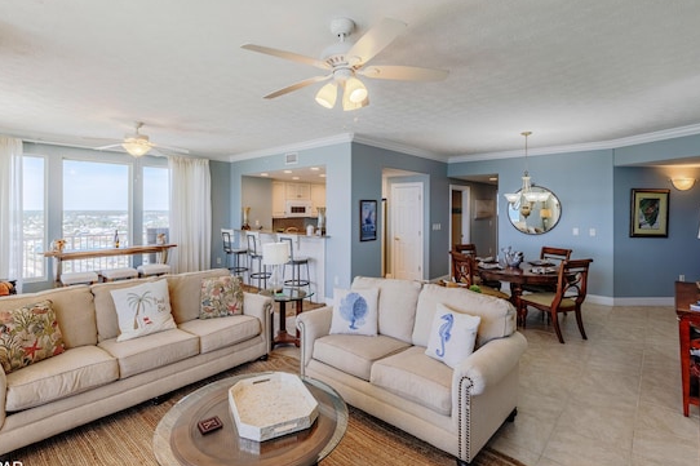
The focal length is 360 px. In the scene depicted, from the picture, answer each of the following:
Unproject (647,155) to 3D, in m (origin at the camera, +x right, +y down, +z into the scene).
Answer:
(4.32, -1.14, 5.23)

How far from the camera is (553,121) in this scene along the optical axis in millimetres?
4440

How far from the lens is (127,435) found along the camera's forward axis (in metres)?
2.41

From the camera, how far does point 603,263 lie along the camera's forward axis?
19.1 ft

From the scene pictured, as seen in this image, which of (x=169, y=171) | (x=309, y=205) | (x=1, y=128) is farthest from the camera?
(x=309, y=205)

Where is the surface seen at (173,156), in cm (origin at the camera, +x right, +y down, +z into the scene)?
(-343, -149, 680)

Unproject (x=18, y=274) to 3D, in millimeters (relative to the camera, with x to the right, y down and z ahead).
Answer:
(-4924, 603, 5235)

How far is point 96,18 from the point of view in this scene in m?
2.03

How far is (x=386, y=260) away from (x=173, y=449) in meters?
6.45

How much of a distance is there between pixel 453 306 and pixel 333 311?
39.7 inches

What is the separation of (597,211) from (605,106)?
8.43 ft

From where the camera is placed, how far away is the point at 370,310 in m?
3.01

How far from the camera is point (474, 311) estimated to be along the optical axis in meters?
2.59

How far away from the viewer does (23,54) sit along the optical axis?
2.53 m

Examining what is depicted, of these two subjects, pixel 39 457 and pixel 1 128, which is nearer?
pixel 39 457

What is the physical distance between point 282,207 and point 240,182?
4.39 ft

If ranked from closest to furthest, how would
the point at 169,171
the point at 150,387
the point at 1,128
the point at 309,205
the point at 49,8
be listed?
the point at 49,8 → the point at 150,387 → the point at 1,128 → the point at 169,171 → the point at 309,205

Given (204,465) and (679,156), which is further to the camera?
(679,156)

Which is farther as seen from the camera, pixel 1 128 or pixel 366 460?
pixel 1 128

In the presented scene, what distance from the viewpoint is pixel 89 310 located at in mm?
2848

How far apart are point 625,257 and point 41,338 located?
23.9ft

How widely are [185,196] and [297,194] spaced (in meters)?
2.83

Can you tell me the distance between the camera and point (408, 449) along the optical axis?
91.3 inches
